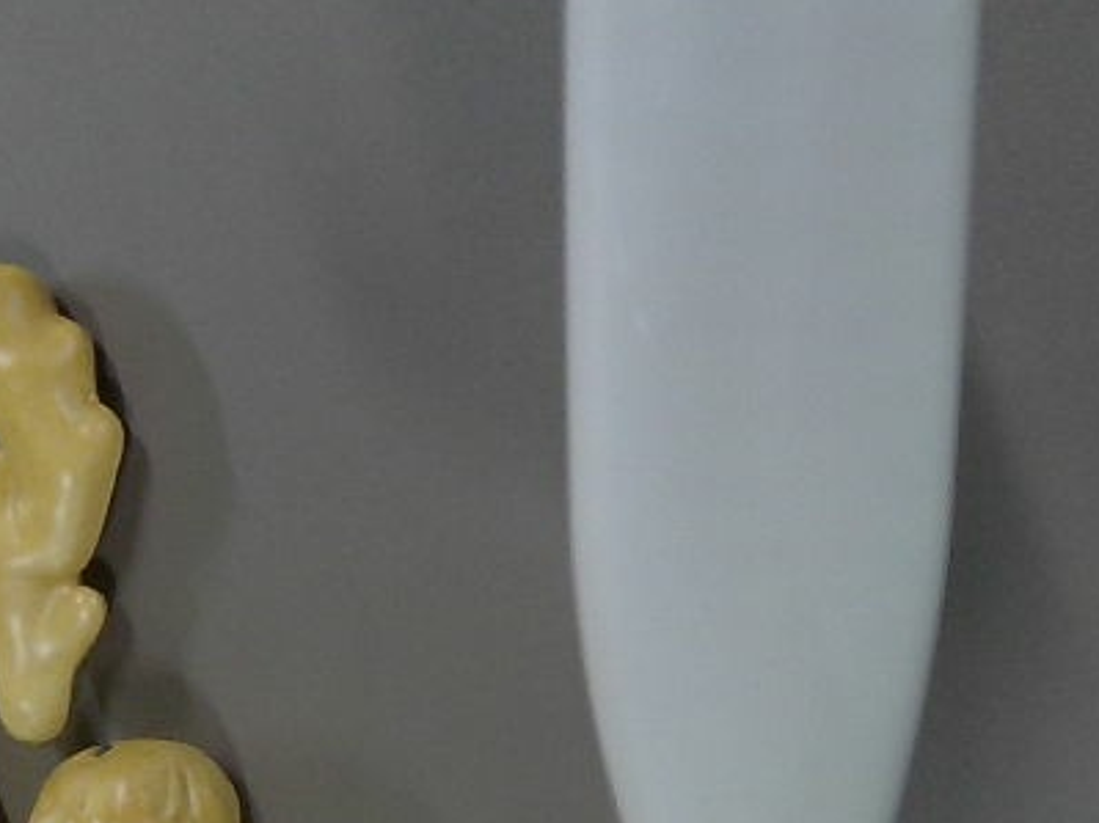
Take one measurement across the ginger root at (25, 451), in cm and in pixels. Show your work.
Physical span ~ 13.6 cm
Opposite edges: (15, 268), (42, 741)
Span in the image = sqrt((42 - 15)**2 + (741 - 268)**2) = 474 px
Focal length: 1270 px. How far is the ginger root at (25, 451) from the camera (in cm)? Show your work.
Distance from the camera = focal length * physical span / span in the image = 1270 * 13.6 / 474 = 36.4 cm
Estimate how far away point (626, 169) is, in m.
0.108
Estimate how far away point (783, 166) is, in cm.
10.5
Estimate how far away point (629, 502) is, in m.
0.114
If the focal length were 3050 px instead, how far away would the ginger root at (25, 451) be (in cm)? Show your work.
Distance from the camera = focal length * physical span / span in the image = 3050 * 13.6 / 474 = 87.5 cm
